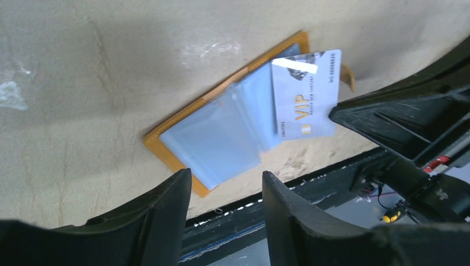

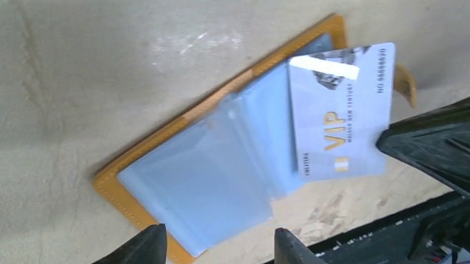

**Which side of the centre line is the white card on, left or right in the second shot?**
Right.

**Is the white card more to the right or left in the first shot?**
Right.

